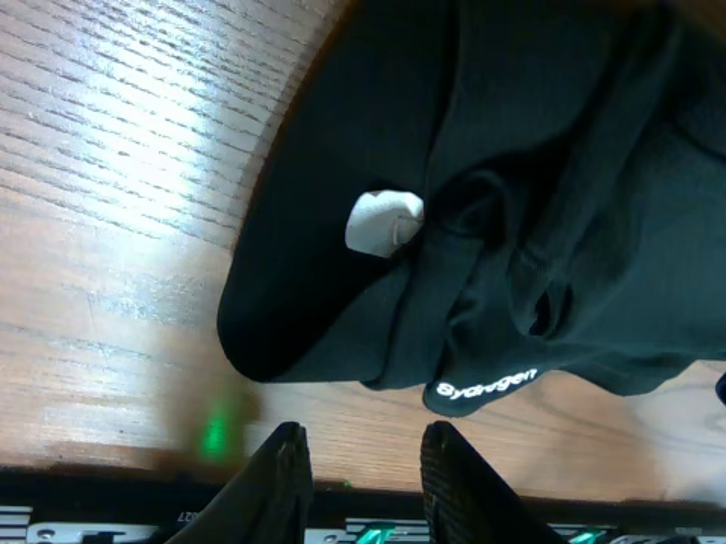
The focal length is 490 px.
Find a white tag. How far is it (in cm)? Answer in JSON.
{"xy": [384, 224], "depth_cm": 17.2}
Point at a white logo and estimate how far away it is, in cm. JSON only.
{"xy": [448, 392], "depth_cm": 21.3}
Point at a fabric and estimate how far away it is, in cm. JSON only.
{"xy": [626, 251], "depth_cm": 17.0}
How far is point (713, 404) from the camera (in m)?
0.357
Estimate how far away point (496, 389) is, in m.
0.218
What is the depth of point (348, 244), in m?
0.177
